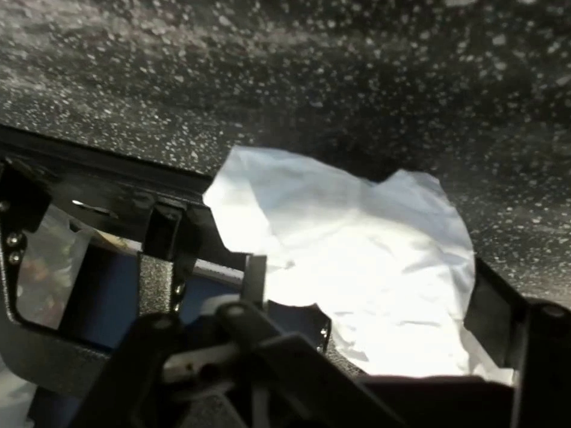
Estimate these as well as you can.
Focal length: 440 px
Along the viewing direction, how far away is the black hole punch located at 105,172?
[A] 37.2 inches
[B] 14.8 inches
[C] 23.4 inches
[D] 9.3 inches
[D] 9.3 inches
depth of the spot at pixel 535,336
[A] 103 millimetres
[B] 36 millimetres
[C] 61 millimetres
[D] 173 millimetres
[A] 103 millimetres
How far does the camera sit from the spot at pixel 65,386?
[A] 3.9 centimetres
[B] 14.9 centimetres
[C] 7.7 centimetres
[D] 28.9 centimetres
[D] 28.9 centimetres
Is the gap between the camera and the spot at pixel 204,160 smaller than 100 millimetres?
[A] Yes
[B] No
[B] No
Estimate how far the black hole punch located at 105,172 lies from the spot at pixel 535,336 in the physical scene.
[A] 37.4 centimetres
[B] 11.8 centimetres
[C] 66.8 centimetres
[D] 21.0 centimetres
[D] 21.0 centimetres
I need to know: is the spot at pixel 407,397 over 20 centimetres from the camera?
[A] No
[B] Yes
[A] No
